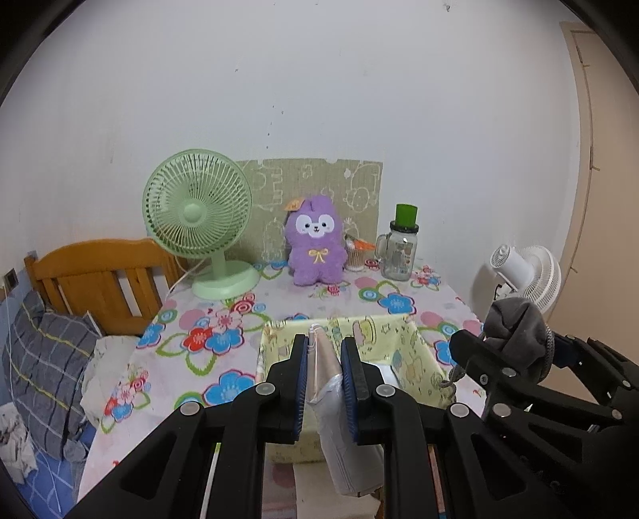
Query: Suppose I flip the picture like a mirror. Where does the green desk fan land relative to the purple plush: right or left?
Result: right
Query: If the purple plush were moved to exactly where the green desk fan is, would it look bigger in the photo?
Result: yes
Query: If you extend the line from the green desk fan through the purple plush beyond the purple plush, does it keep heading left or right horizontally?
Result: right
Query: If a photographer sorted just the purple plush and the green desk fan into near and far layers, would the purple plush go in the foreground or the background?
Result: the background
